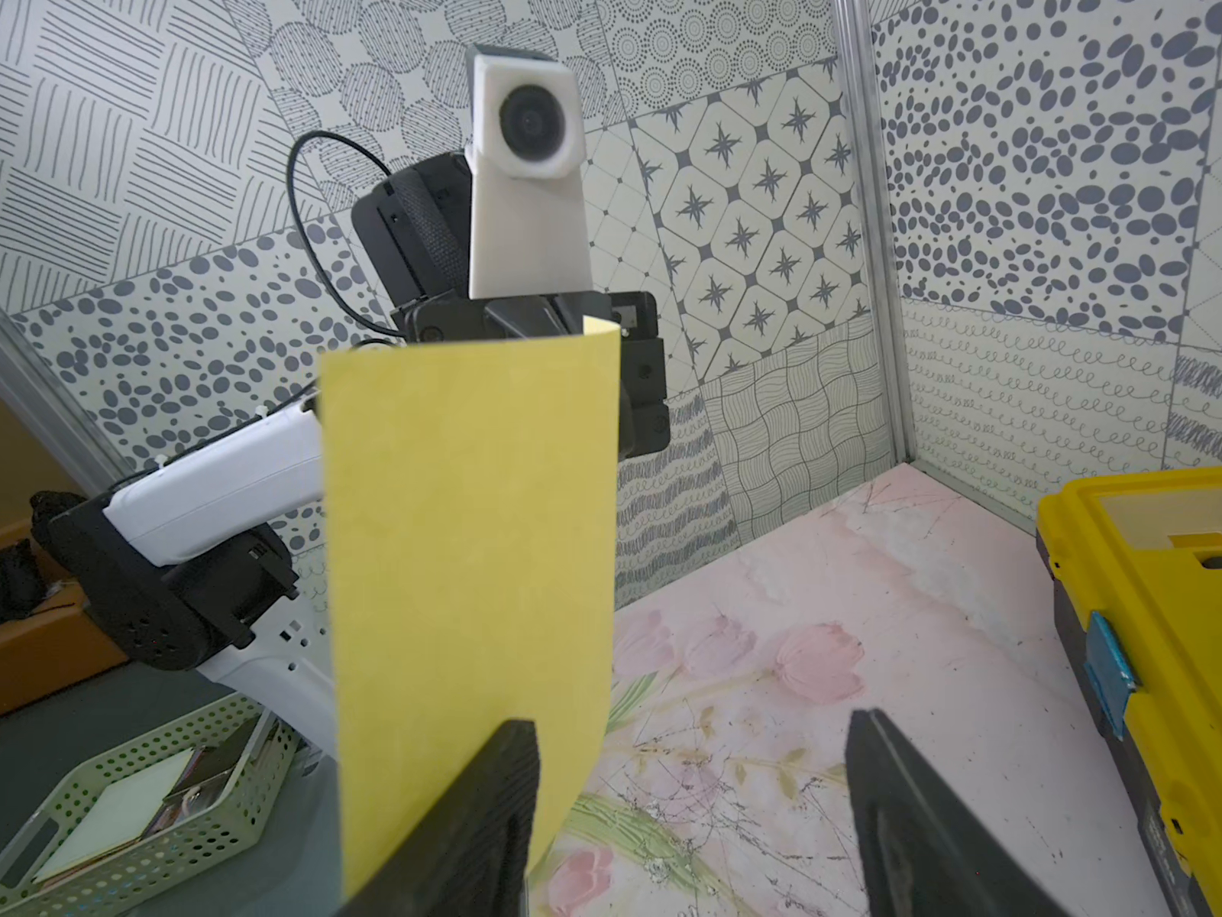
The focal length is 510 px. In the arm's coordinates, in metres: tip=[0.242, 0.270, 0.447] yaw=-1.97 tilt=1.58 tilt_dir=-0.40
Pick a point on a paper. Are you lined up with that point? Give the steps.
Paper: at (467, 434)
Going straight down, the gripper lands: below the picture
Gap right in the picture ≈ -0.021 m
Gap up in the picture ≈ 0.009 m
Picture right, in the arm's axes = (cos(yaw), sin(yaw)) = (cos(-1.97), sin(-1.97)) = (-0.389, -0.921)
Picture up, in the arm's axes = (-sin(yaw), cos(yaw)) = (0.921, -0.389)
Move = gap right × picture right + gap up × picture up = -0.021 × (-0.389, -0.921) + 0.009 × (0.921, -0.389) = (0.016, 0.016) m
Target = tip + move = (0.242, 0.270) + (0.016, 0.016) = (0.258, 0.286) m
Distance to move = √(0.016² + 0.016²) = 0.023 m
Lined up (within 0.02 m)? 0.023 ≥ 0.02, so no
